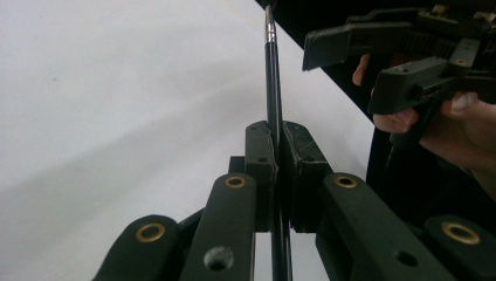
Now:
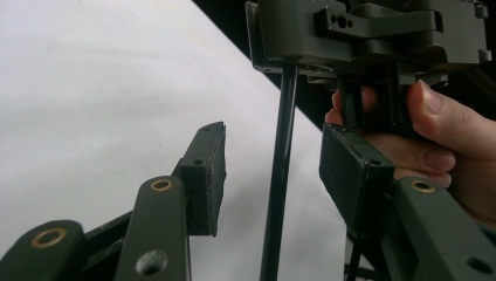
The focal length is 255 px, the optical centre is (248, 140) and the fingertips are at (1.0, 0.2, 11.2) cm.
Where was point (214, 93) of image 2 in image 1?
[245, 60]
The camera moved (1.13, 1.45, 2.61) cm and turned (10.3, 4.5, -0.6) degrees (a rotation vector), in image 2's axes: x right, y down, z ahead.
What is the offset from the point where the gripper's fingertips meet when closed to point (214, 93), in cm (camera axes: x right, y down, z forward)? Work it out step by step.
In image 1: (245, 60)
Lens distortion: small
With the camera's turn undone = (245, 60) rotated by (-10.3, -4.5, 0.6) degrees = (226, 108)
Disparity in y = 108 - 93 = 15 px
Pixels from centre = 108 - 140 = -32 px
Depth = (focal length * move down - pixels from centre * move ahead) / disparity = (255 * 1.45 - (-32) * 2.61) / 15 = (369.75 - (-83.52)) / 15 = 453.27 / 15 = 30.2 cm
Right of the camera = (x - centre x) * depth / focal length = (214 - 248) * 30.2 / 255 = -4.0 cm
Down from the camera = (y - centre y) * depth / focal length = (93 - 140) * 30.2 / 255 = -5.6 cm
From the fingertips = (right, down, depth) - fingertips = (-4.0, -5.6, 30.2) - (1.0, 0.2, 11.2) = (-5.0, -5.8, 19.0) cm
Would the fingertips close on that exact spot? no
